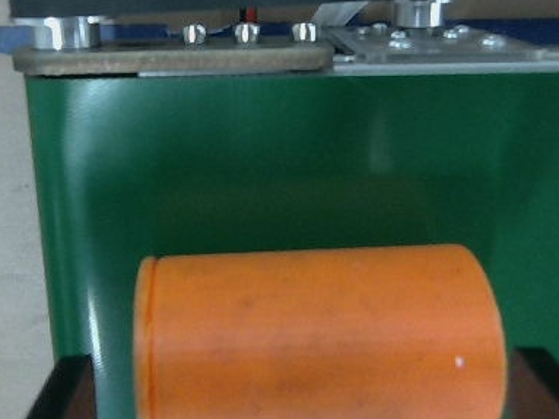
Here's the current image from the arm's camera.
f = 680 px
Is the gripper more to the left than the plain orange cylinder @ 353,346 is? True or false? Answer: True
